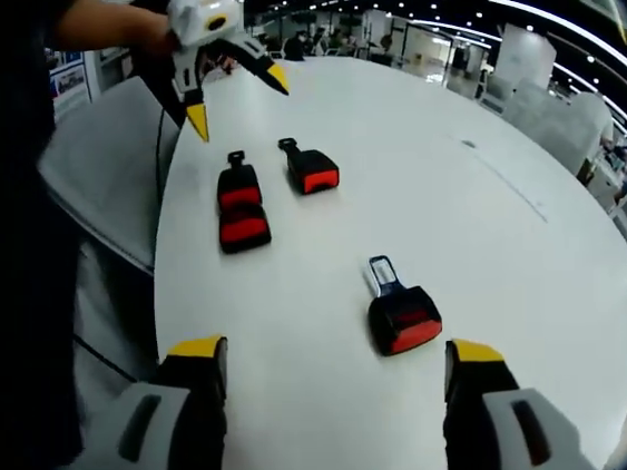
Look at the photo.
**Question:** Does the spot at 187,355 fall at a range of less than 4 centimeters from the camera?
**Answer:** no

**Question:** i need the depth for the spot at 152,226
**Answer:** 27.0 centimeters

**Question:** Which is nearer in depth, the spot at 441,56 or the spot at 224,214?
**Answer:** the spot at 224,214

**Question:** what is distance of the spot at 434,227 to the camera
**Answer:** 25.3 centimeters

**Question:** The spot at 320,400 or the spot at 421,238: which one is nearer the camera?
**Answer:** the spot at 320,400

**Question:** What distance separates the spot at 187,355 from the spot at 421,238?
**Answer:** 24.2 centimeters

